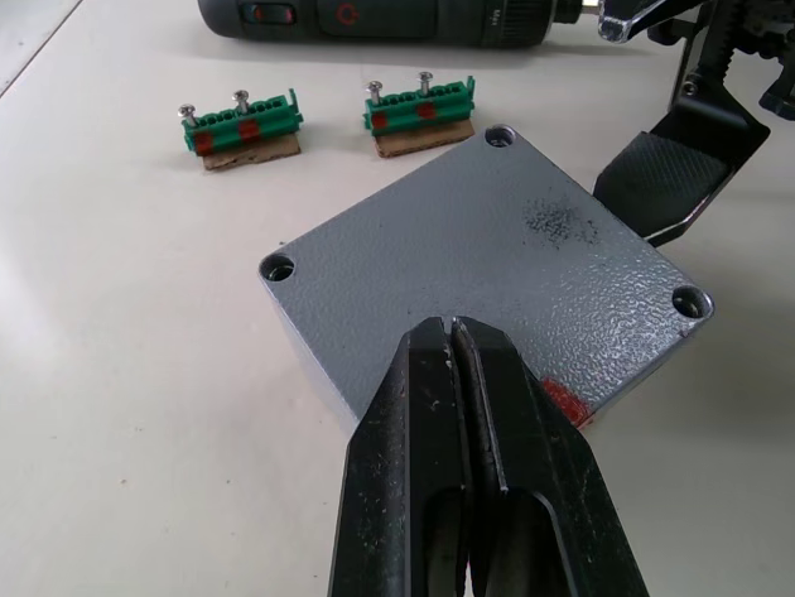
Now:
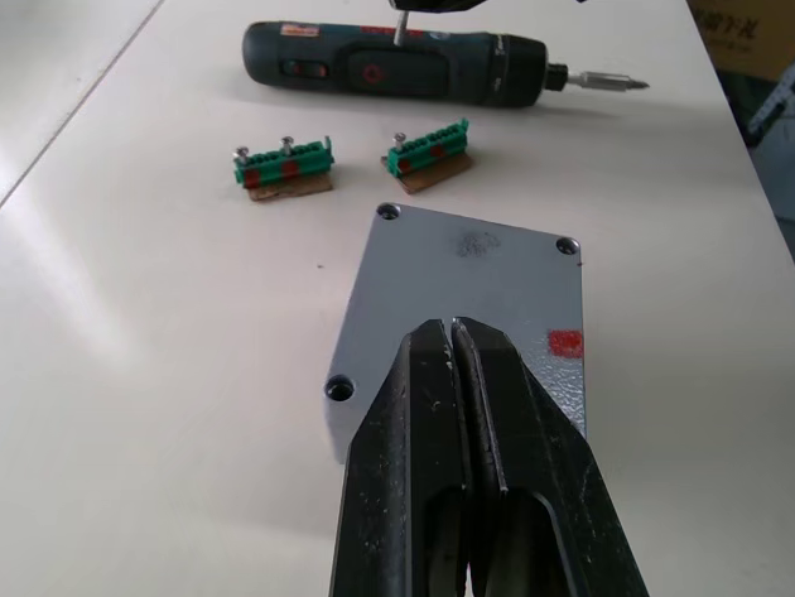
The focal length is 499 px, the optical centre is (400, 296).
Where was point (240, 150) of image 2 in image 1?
[185, 109]
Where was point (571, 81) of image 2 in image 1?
[586, 10]
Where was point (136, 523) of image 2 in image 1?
[44, 565]
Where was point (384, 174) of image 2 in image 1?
[362, 135]
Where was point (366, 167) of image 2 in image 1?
[341, 126]
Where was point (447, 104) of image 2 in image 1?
[437, 47]
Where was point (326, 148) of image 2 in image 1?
[290, 103]
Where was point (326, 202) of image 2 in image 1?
[292, 168]
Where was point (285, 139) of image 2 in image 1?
[239, 93]
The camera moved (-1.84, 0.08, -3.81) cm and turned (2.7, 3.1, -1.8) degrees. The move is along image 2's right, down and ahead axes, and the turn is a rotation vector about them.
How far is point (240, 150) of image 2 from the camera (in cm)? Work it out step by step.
Match in image 1: (185, 109)
Lens distortion: small
Corrected for the turn = (185, 109) rotated by (-2.7, -3.1, 1.8) degrees = (162, 124)
Disparity in x = 162 − 240 = -78 px
Pixels from centre = 162 − 400 = -238 px
Depth = (focal length × move right − pixels from centre × move ahead) ÷ disparity = (499 × (-1.84) − (-238) × (-3.81)) ÷ (-78) = (-918.16 − 906.78) ÷ (-78) = -1824.94 ÷ (-78) = 23.4 cm
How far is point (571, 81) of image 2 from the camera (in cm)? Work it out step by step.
Match in image 1: (586, 10)
Lens distortion: small
Corrected for the turn = (586, 10) rotated by (-2.7, -3.1, 1.8) degrees = (560, 51)
Disparity in y = 51 − 81 = -30 px
Pixels from centre = 51 − 296 = -245 px
Depth = (focal length × move down − pixels from centre × move ahead) ÷ disparity = (499 × 0.08 − (-245) × (-3.81)) ÷ (-30) = (39.92 − 933.45) ÷ (-30) = -893.53 ÷ (-30) = 29.8 cm
